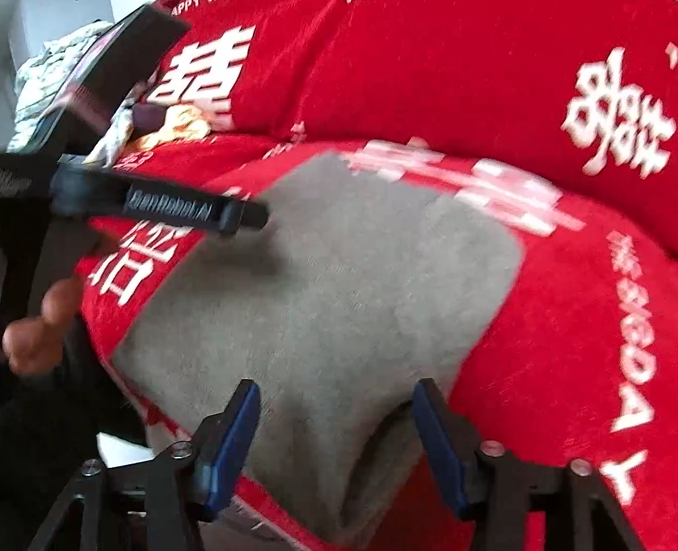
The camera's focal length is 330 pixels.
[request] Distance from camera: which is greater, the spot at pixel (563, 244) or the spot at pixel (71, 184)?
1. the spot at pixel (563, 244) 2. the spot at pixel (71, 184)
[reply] 1
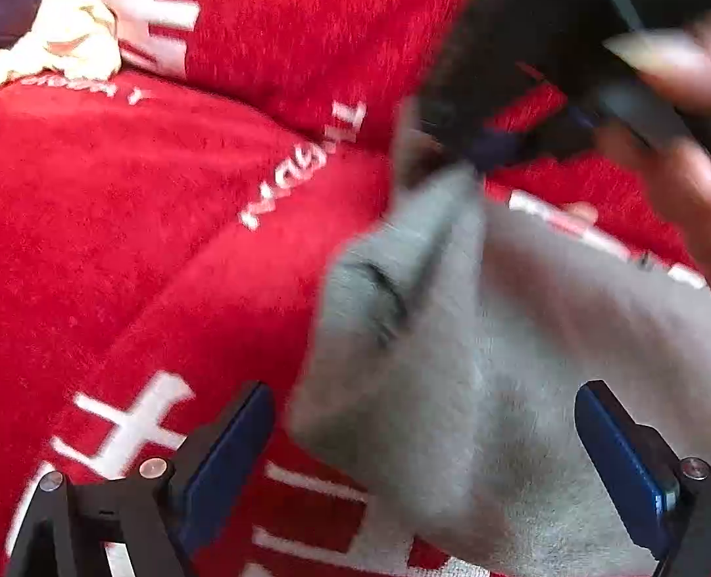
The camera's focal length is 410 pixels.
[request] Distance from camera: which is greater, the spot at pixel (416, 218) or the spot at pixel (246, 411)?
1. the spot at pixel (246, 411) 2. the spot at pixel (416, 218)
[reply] 2
